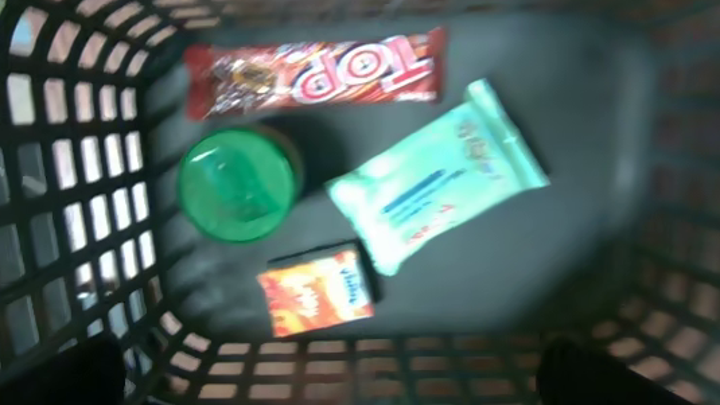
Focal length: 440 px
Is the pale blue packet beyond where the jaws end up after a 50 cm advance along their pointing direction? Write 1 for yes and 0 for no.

0

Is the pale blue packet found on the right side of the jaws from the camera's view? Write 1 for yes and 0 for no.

1

